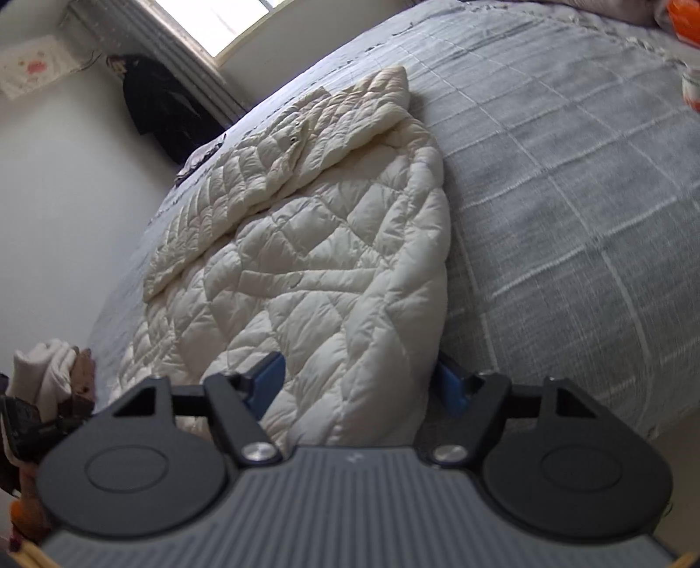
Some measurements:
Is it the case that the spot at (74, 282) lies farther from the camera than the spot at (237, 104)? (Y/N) N
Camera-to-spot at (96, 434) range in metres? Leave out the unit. 0.05
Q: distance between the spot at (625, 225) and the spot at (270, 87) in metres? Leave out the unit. 2.79
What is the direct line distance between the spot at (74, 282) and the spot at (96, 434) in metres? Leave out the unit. 1.93
